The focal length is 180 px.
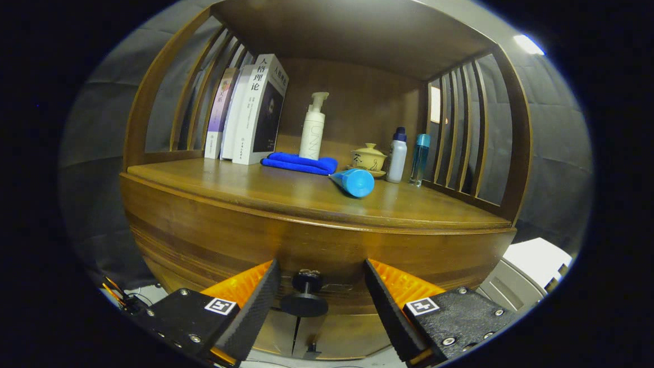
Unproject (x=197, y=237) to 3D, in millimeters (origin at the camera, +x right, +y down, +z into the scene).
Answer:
(-119, 56, 132)

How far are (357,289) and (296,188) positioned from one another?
0.133 meters

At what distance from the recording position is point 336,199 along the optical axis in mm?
176

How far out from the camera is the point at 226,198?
0.437 ft

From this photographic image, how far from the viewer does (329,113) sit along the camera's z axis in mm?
456

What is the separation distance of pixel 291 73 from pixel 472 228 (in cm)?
55.8

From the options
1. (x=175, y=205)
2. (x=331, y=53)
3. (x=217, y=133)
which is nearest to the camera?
(x=175, y=205)

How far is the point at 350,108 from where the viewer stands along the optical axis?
0.454 meters

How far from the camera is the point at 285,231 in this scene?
0.133 meters

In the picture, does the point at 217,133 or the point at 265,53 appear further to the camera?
the point at 265,53

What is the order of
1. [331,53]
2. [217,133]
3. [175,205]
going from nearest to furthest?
[175,205] < [217,133] < [331,53]

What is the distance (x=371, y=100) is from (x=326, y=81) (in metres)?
0.138

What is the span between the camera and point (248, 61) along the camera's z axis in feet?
1.221

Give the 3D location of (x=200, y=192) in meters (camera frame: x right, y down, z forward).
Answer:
(-0.109, 0.009, 0.131)

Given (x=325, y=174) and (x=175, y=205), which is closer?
(x=175, y=205)

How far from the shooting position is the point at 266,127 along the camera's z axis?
35.9 centimetres

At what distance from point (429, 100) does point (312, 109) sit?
13.97 inches

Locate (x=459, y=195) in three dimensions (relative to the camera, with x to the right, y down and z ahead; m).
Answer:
(0.252, 0.024, 0.282)

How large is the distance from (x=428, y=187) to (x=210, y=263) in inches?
17.60

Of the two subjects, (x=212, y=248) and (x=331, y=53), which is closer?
(x=212, y=248)

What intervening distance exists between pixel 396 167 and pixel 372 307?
0.309 meters

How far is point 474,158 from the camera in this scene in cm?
25.7

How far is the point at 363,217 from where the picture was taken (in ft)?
0.457
